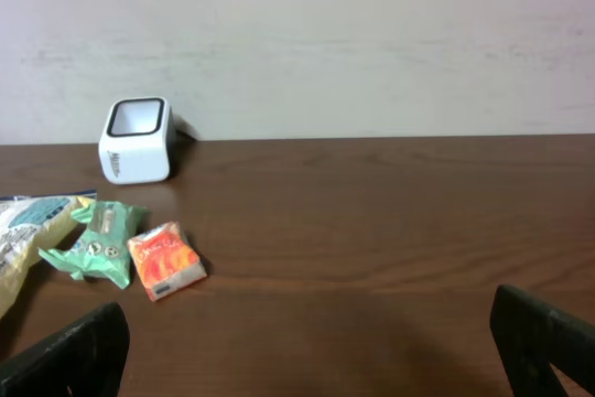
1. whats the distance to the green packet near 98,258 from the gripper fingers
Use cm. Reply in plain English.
Straight-line range from the fingertips to the green packet near 98,258: 29.5 cm.
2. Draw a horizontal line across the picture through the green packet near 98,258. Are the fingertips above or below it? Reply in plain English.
In the picture, the fingertips are below the green packet near 98,258.
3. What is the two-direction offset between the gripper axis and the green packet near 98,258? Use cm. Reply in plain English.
To center the green packet near 98,258 on the tool axis, the gripper moves 18.5 cm to the left and 11.5 cm down.
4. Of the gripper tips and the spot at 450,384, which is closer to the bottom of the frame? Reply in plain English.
The spot at 450,384 is nearer the bottom of the frame than the gripper tips.
